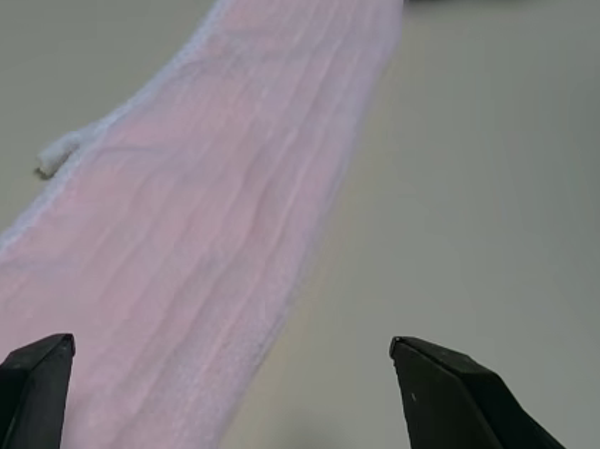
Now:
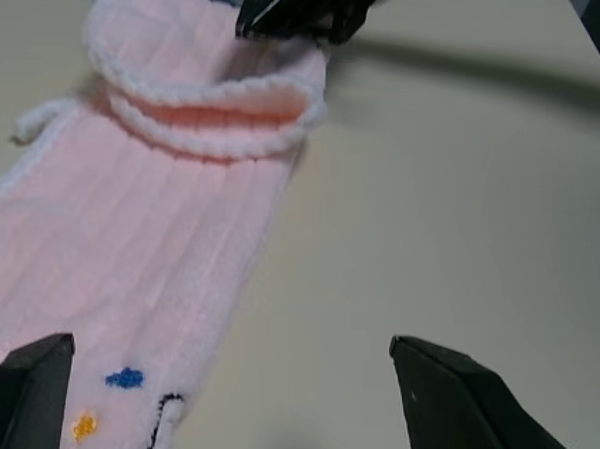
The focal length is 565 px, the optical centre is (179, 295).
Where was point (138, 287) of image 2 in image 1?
[218, 239]
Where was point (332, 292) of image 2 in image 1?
[404, 237]
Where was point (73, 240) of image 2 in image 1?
[153, 199]
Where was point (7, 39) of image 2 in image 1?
[71, 12]
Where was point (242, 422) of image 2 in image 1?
[323, 358]
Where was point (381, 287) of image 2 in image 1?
[452, 229]
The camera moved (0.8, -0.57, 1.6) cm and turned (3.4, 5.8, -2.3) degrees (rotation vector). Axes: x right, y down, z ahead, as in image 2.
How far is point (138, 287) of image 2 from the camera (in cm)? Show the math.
In image 1: (218, 239)
Lens distortion: small
With the camera's turn undone = (218, 239) rotated by (-3.4, -5.8, 2.3) degrees = (162, 273)
Parallax in x = 162 − 138 = 24 px
Pixels from centre = 162 − 179 = -17 px
Depth = (focal length × move right − pixels from centre × move ahead) ÷ parallax = (565 × 0.8 − (-17) × 1.6) ÷ 24 = (452 − (-27.2)) ÷ 24 = 479.2 ÷ 24 = 20.0 cm
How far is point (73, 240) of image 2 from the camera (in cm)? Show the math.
In image 1: (153, 199)
Lens distortion: small
With the camera's turn undone = (153, 199) rotated by (-3.4, -5.8, 2.3) degrees = (99, 230)
Parallax in x = 99 − 73 = 26 px
Pixels from centre = 99 − 179 = -80 px
Depth = (focal length × move right − pixels from centre × move ahead) ÷ parallax = (565 × 0.8 − (-80) × 1.6) ÷ 26 = (452 − (-128)) ÷ 26 = 580 ÷ 26 = 22.3 cm
